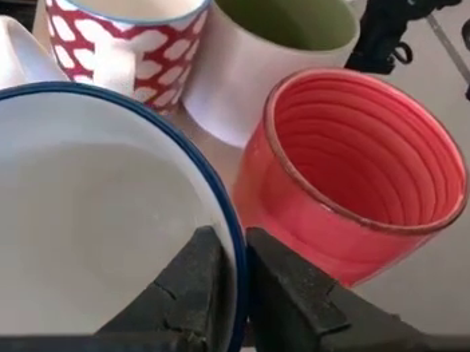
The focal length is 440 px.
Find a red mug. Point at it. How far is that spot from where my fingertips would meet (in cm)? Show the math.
Where the fingertips would meet: pixel (232, 246), depth: about 11.0 cm
Red mug: pixel (364, 173), depth: about 22.6 cm
Forward = object depth - fingertip depth = 22.6 - 11.0 = 11.6 cm
Right of the fingertips: about 8.0 cm
Down from the fingertips: about -1.8 cm
Total distance = sqrt(forward^2 + right^2 + down^2) = sqrt(11.6^2 + 8.0^2 + (-1.8)^2) = 14.2 cm
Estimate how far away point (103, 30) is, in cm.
19.8
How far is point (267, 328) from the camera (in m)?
0.08
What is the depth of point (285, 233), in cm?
17.4
